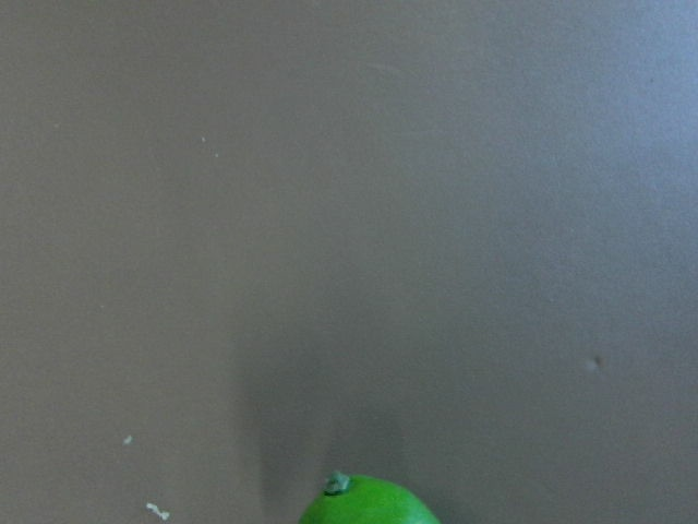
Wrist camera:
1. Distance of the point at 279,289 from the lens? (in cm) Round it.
~18 cm.
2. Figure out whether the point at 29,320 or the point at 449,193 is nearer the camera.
The point at 29,320.
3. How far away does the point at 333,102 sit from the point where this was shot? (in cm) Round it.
~19 cm.
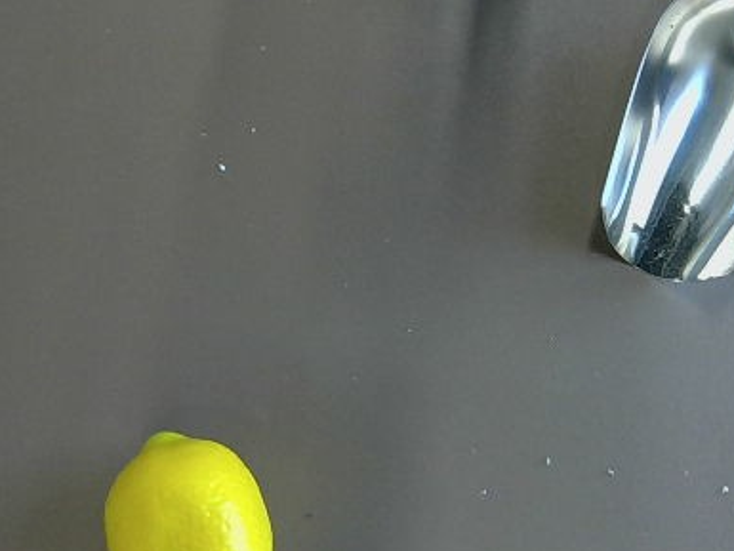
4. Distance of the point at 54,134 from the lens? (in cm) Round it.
~44 cm.
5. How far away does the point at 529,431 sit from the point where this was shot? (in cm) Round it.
~40 cm.
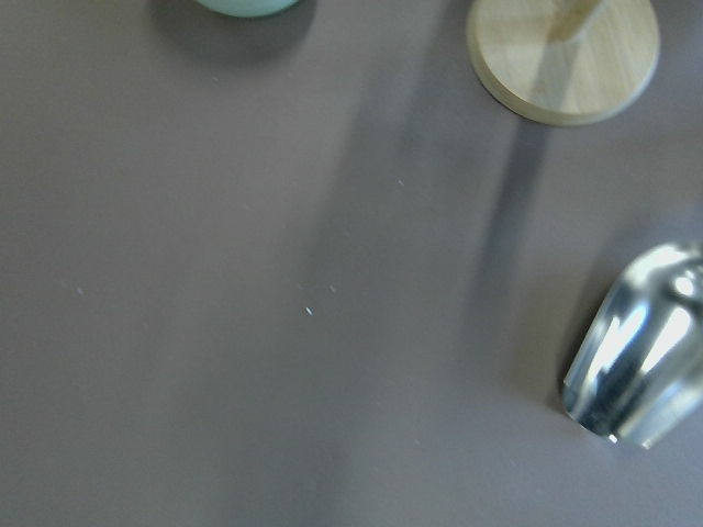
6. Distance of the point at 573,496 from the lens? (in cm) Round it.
~31 cm.
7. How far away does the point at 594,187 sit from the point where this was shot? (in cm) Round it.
~35 cm.
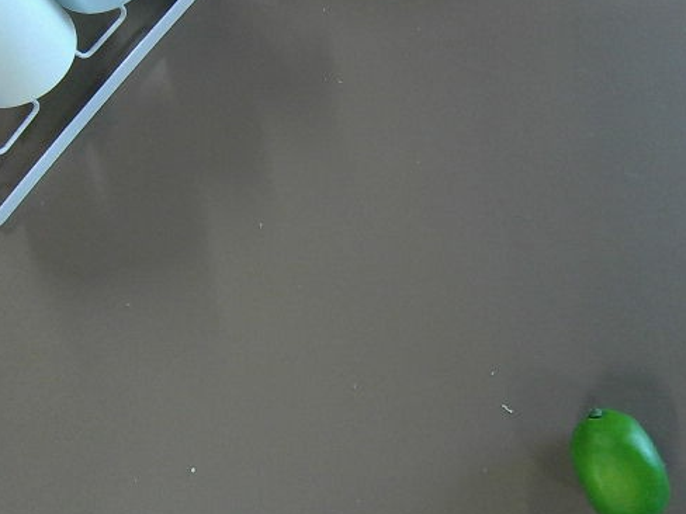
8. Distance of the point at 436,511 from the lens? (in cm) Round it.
~41 cm.
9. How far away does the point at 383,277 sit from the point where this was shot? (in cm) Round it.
~43 cm.
